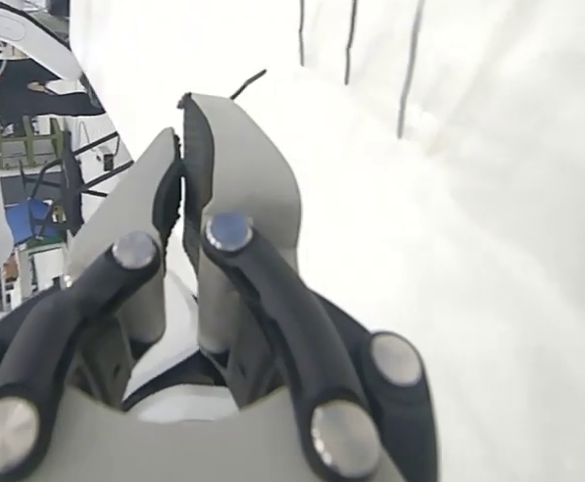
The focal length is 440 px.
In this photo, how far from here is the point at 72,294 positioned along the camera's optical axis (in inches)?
3.03

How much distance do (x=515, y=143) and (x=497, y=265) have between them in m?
0.041

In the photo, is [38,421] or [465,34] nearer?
[38,421]

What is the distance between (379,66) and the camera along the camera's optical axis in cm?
17.8

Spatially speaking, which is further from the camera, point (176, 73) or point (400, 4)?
point (176, 73)

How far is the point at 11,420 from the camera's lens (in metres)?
0.059

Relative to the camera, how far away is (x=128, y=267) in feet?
0.264

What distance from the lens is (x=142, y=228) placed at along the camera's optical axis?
92 millimetres

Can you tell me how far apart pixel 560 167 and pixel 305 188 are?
121 mm

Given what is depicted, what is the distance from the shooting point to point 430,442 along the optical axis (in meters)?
0.077

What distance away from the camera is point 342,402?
0.230 feet

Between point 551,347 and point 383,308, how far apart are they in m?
0.063

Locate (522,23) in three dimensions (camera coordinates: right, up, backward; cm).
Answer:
(6.9, 6.7, -13.3)

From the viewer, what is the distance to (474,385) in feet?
0.600

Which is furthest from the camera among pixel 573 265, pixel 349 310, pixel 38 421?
pixel 349 310

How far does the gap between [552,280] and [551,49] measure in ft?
0.222

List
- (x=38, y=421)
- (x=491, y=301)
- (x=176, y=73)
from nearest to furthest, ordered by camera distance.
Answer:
(x=38, y=421) → (x=491, y=301) → (x=176, y=73)

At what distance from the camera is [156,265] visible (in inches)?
3.28

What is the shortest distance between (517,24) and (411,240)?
0.087 m

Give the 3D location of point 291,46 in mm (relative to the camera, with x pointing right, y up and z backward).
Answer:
(0, 104, -220)

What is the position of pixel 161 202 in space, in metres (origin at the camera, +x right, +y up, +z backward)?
(-0.032, 0.010, -0.102)

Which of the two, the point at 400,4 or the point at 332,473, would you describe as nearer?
the point at 332,473

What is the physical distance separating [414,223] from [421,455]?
12.0cm
